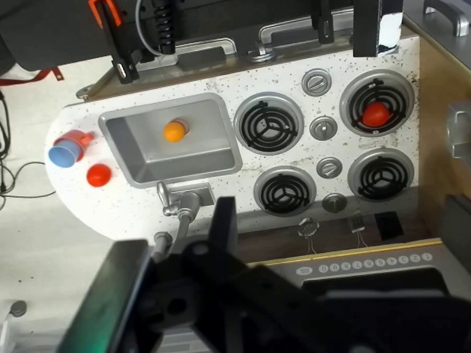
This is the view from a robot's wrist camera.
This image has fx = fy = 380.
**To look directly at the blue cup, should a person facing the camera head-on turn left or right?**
right

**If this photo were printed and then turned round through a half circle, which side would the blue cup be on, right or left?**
right

